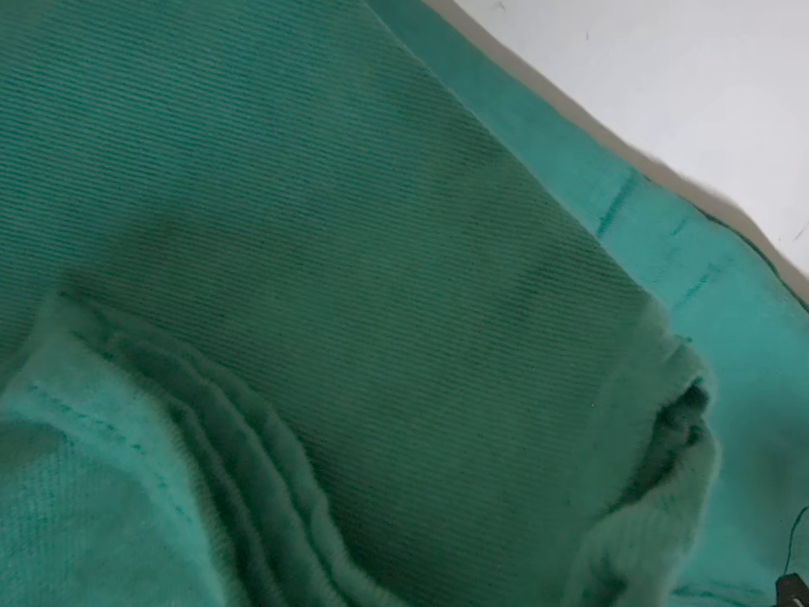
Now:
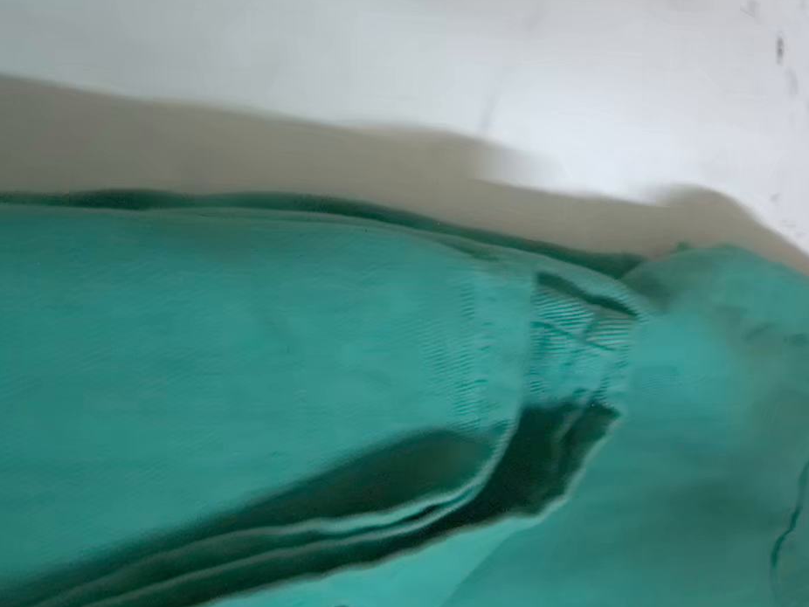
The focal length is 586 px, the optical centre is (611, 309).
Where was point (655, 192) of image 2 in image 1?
out of view
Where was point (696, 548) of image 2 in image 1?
[767, 492]
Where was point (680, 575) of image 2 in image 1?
[754, 504]
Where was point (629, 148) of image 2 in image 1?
out of view
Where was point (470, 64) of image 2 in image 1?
out of view
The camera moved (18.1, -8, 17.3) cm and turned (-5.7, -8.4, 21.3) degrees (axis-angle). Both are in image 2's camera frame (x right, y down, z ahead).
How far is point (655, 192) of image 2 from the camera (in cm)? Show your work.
Match in image 1: out of view, so can't triangulate
Estimated depth ≈ 21.6 cm
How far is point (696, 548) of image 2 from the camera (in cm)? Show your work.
Match in image 1: (767, 492)
Lens distortion: small, but non-square pixels can throw off triangulation
Estimated depth ≈ 27.4 cm
